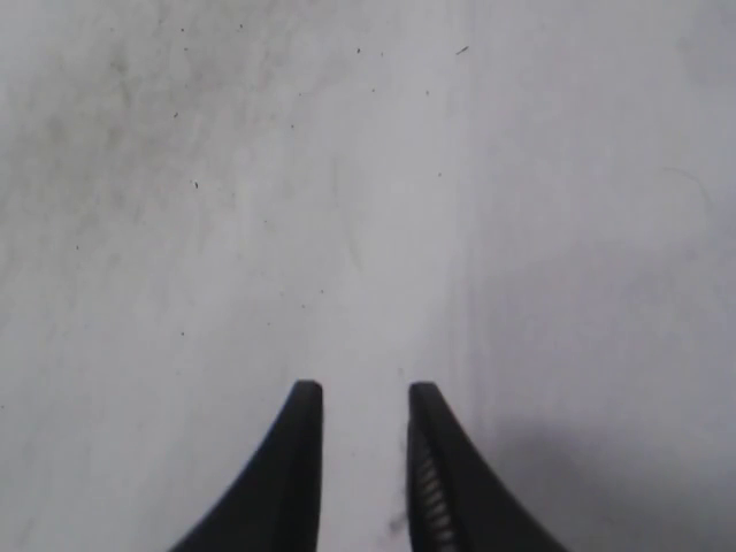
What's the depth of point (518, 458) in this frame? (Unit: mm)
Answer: Somewhere near 146 mm.
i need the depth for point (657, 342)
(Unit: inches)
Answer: Estimated at 5.6 in.
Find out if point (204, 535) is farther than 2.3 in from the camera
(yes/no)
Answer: yes
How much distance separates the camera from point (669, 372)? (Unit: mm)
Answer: Depth: 139 mm.
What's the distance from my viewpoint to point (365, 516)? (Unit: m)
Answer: 0.157 m from the camera.
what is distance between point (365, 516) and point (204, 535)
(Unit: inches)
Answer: Looks like 3.5 in.
